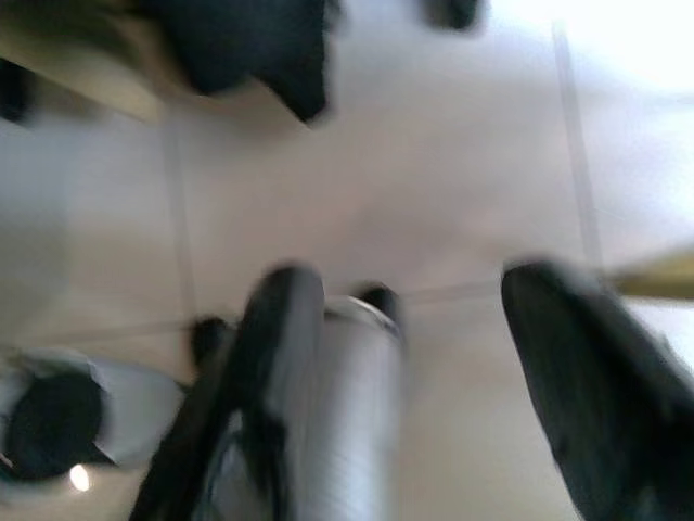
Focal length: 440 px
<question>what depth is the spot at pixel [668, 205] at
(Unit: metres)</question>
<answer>About 0.562 m from the camera.</answer>
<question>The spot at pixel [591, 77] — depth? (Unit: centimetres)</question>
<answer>Roughly 57.7 cm.</answer>
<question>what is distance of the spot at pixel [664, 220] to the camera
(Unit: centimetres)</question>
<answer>56.1 cm.</answer>
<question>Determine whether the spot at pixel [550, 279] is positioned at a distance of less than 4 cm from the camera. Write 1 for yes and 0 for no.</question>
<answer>0</answer>
